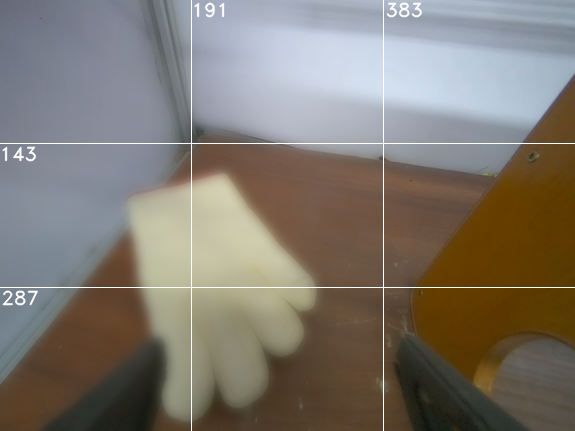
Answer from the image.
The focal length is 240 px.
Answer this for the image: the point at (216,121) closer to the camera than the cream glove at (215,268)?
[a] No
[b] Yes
[a]
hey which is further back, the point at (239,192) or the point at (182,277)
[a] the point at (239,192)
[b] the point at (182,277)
[a]
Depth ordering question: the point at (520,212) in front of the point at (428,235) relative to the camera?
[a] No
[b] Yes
[b]
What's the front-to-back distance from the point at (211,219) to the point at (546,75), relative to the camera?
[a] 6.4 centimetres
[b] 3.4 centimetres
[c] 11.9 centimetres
[a]
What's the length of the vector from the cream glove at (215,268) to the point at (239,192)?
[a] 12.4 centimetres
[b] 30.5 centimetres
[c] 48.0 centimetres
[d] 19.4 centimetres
[a]
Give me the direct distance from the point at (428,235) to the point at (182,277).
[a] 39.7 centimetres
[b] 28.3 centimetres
[b]
